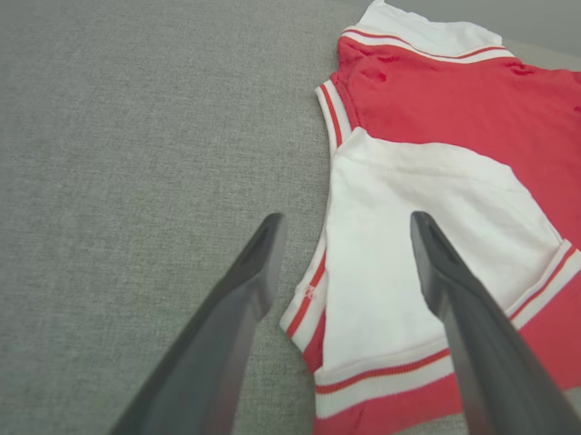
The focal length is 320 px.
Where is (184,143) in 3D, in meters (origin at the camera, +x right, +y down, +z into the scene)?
(-0.060, -0.043, 0.187)

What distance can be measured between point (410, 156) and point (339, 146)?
42 mm

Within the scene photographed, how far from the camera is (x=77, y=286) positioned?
0.497ft

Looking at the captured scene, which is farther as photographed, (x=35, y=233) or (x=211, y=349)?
(x=35, y=233)

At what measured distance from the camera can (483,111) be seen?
22.0 cm

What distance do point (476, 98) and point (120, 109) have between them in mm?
251

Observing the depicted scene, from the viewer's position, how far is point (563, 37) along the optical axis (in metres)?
0.468

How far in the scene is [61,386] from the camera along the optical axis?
0.136 metres

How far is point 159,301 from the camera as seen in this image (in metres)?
0.150

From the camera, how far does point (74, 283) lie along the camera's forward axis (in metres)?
0.152

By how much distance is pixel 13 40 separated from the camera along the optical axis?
0.229 metres

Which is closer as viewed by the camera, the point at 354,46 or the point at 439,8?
the point at 354,46

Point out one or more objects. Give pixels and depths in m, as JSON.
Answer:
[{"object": "folded sleeve", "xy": [376, 247], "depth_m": 0.159}]

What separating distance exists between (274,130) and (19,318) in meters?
0.150

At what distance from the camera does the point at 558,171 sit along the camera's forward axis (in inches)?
7.71

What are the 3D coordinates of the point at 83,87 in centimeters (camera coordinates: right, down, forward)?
(-12.7, -8.1, 20.5)

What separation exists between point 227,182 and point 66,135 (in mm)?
94

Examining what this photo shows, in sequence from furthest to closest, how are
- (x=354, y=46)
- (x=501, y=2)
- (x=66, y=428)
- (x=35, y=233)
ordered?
(x=501, y=2) > (x=354, y=46) > (x=35, y=233) > (x=66, y=428)
